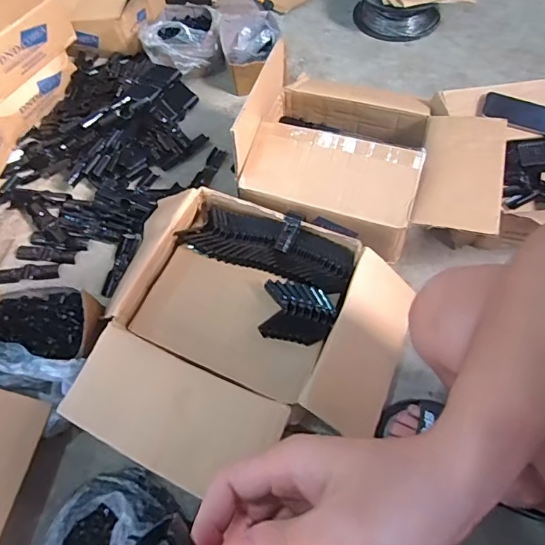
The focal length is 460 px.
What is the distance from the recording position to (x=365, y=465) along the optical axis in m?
0.26

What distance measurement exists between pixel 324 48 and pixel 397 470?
3.740 feet

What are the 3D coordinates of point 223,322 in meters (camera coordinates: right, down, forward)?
(-0.082, 0.071, 0.782)

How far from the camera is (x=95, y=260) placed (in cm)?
92.4

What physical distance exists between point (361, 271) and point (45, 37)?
2.972 ft

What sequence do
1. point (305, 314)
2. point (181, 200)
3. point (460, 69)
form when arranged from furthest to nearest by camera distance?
point (460, 69)
point (181, 200)
point (305, 314)

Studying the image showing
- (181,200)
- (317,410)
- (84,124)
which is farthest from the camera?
(84,124)

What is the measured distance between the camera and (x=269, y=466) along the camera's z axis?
0.27 meters

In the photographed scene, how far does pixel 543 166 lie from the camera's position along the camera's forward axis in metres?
0.85

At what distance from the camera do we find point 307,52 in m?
1.15

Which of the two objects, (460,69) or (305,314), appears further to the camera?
(460,69)

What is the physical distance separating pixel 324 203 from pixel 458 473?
57.9cm

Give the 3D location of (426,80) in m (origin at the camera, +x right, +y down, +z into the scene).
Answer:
(0.383, -0.483, 1.085)

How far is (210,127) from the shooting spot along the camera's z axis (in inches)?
41.06

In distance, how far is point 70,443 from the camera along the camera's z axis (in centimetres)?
79.4

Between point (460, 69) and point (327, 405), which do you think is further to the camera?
point (460, 69)

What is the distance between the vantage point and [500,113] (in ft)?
2.85

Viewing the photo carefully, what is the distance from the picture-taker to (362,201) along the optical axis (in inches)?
30.62

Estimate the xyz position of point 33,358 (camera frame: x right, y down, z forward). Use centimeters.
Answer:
(-36.7, 12.1, 73.2)

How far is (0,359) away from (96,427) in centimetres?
20.6

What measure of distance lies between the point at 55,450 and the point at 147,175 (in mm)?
537

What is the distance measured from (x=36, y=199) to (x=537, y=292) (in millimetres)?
976
